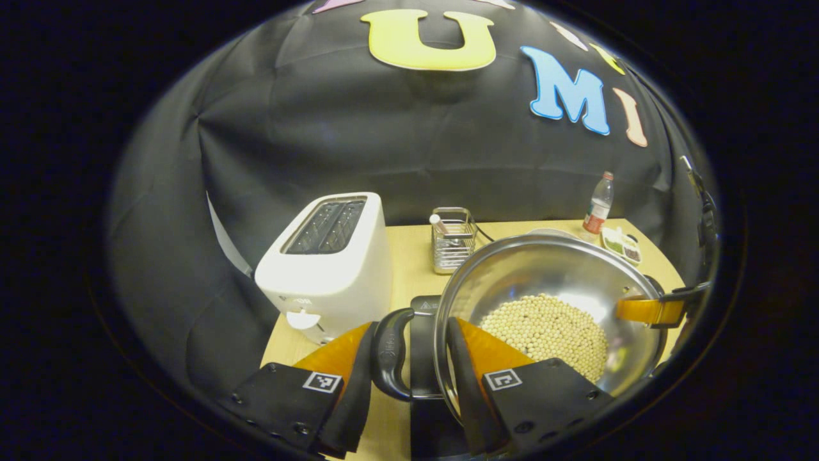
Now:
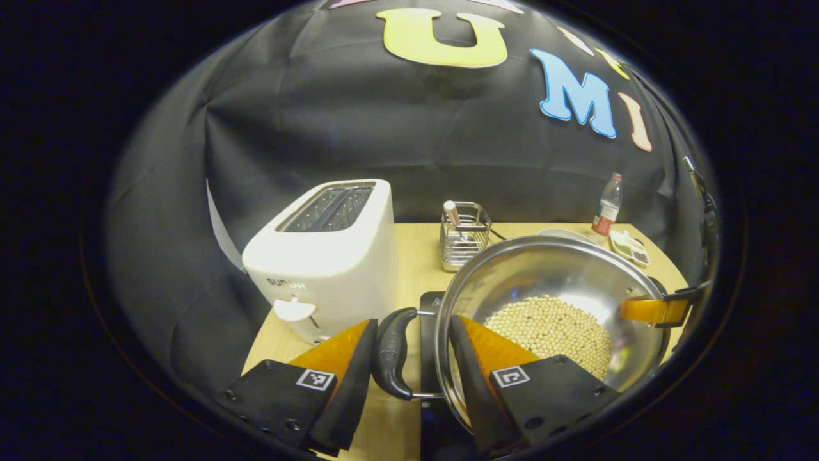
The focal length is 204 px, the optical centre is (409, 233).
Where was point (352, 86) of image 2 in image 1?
[341, 95]
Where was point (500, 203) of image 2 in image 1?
[491, 203]
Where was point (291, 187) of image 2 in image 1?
[289, 196]
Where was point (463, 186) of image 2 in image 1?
[454, 188]
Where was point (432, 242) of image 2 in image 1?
[424, 244]
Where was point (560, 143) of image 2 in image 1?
[551, 142]
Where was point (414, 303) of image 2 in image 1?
[409, 304]
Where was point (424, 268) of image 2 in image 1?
[416, 270]
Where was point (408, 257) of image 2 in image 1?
[404, 261]
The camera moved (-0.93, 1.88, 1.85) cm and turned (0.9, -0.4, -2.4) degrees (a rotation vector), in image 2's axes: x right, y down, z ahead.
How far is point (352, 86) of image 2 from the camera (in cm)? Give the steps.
Same point in image 1: (341, 95)
Lens distortion: too large to triangulate
Estimated depth ≈ 32.5 cm
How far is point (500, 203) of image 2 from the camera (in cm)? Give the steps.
Same point in image 1: (491, 203)
Lens distortion: small
Corrected for the turn = (491, 203) rotated by (-0.9, 0.4, 2.4) degrees = (494, 210)
Disparity in y = 210 − 203 = 7 px, too small to triangulate
Estimated depth ≈ 50.8 cm
